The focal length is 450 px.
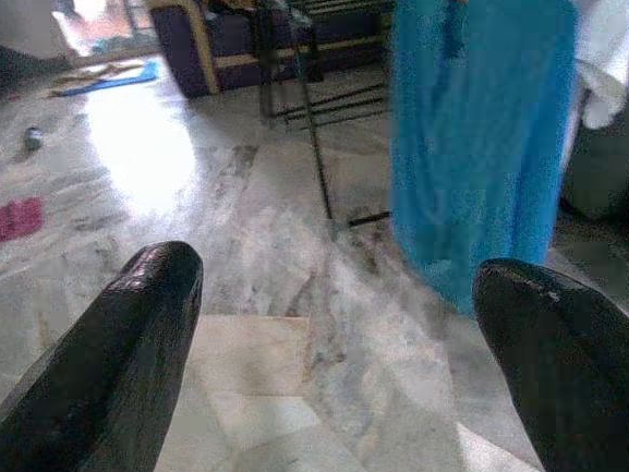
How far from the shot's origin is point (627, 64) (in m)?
0.521

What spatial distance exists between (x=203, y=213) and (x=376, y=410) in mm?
816

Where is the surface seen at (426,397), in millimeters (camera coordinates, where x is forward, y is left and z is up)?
(863, -223, -322)

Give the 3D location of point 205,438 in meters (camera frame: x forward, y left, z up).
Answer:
(0.832, 0.210, -0.391)

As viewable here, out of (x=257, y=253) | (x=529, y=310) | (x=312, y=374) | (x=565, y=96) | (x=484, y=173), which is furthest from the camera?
(x=257, y=253)

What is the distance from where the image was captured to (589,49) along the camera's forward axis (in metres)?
0.527

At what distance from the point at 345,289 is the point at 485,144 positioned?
0.534m

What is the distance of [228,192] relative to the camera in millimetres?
1452

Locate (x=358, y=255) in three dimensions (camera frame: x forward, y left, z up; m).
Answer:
(1.181, -0.116, -0.055)

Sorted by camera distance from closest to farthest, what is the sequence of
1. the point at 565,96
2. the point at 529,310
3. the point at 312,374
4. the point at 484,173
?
the point at 529,310 → the point at 565,96 → the point at 484,173 → the point at 312,374

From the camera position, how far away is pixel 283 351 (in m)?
0.967

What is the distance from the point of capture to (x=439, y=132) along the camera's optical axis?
754 millimetres

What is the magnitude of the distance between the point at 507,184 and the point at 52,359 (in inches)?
26.98

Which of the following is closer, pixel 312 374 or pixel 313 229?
pixel 312 374

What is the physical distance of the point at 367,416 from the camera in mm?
841

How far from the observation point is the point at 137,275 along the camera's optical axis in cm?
7.8

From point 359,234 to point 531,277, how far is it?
3.813 feet

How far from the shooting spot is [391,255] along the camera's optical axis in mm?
1172

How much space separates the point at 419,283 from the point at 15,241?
1206 millimetres

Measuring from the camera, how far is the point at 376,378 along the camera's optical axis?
90.1cm

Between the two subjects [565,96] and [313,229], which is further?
[313,229]

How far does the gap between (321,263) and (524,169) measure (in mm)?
630

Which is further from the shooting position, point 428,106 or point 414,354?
point 414,354
